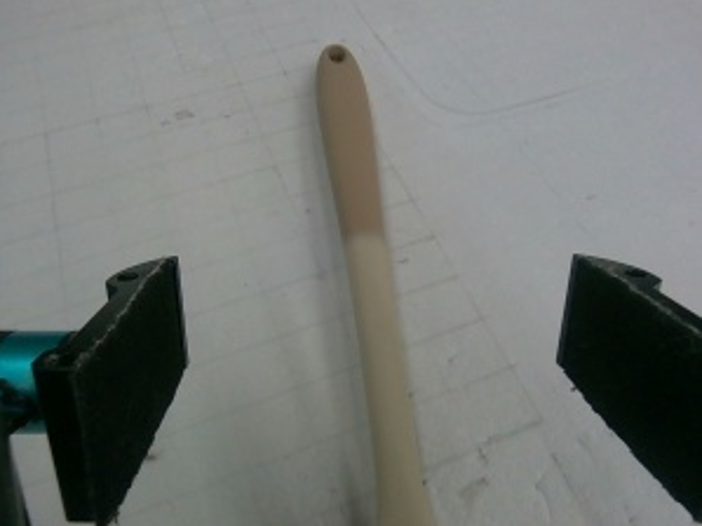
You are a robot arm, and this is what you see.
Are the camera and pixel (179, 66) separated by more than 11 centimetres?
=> Yes.
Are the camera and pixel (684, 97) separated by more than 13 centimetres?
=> Yes.
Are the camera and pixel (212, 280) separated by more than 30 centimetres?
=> No.
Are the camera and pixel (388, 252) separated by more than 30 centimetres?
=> No.
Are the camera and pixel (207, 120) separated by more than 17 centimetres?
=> Yes.
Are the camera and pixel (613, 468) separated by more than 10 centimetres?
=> Yes.
